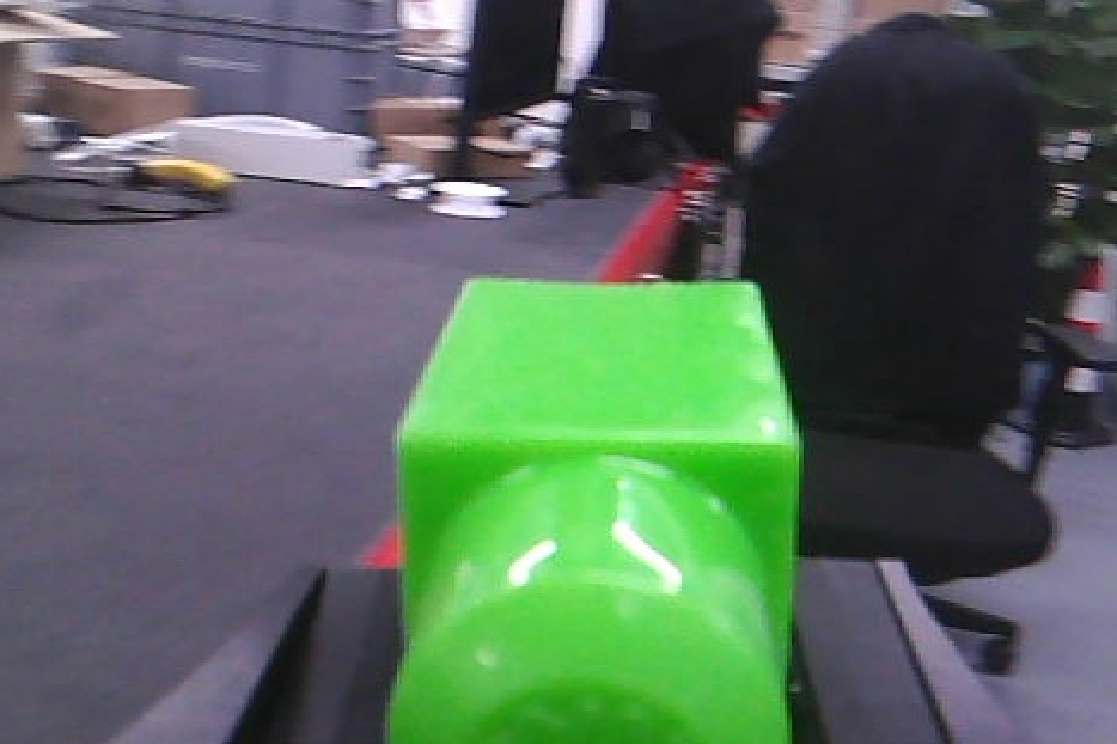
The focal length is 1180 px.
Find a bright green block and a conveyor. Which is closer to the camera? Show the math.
Bright green block: at (601, 503), depth ≈ 8.9 cm
Conveyor: at (101, 386), depth ≈ 102.4 cm
Compare the depths: 8.9 < 102.4
Answer: bright green block
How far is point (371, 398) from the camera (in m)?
1.041
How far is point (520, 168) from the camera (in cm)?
216.9
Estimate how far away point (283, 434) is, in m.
0.956
